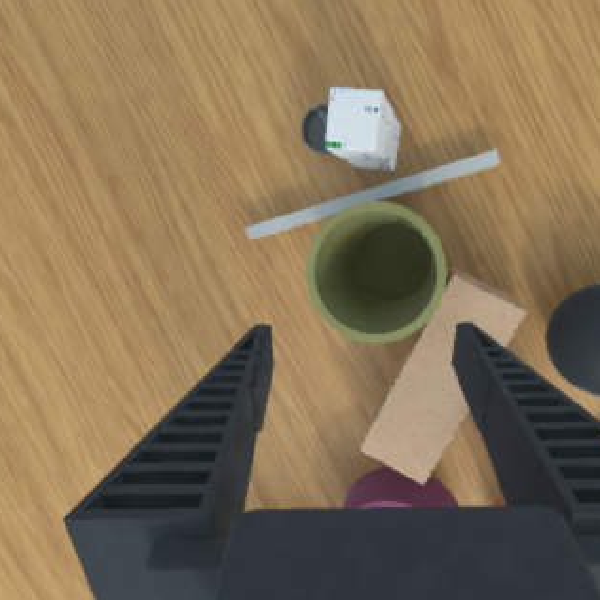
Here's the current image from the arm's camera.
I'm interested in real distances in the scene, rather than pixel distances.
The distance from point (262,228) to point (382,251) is 85 millimetres.
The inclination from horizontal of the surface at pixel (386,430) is 1 degree.
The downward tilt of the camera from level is 70 degrees.
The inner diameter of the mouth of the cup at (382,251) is 65 millimetres.
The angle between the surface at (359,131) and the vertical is 90 degrees.
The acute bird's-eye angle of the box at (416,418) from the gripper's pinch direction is 64 degrees.
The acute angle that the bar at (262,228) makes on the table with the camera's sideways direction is 17 degrees.
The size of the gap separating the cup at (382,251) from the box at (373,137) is 23 millimetres.
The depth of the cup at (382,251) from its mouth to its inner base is 81 millimetres.
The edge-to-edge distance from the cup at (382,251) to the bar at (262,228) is 10 millimetres.
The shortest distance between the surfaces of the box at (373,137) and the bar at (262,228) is 8 millimetres.
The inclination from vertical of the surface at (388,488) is 0 degrees.
